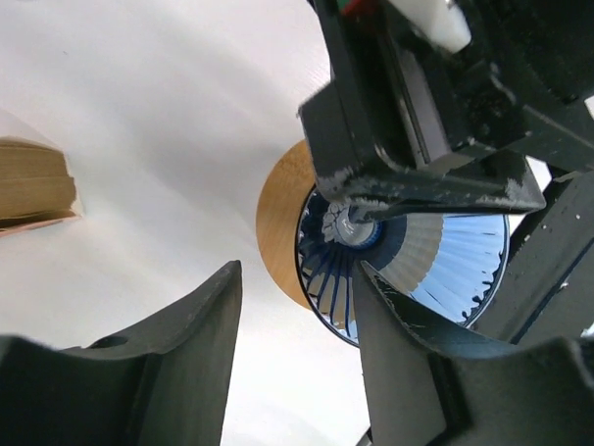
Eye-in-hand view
[request] Need depth of the spot at pixel column 397, row 237 from the camera. Answer in cm. Tell me briefly.
[reply] 23 cm or so.
[request] Depth reading at the spot at pixel column 443, row 44 in cm? Tell me briefly.
[reply] Approximately 7 cm.
[request] Which is at a greater distance from the camera, the spot at pixel column 181, row 93 or the spot at pixel column 434, row 59? Answer in a sentence.
[reply] That would be the spot at pixel column 181, row 93.
[request] please estimate depth for the spot at pixel column 46, row 311
Answer in cm. Tell me briefly.
[reply] 32 cm.
[request] How far off is the spot at pixel column 536, row 430 from whoever took this picture in cm? Answer in a sentence.
[reply] It's 4 cm away.
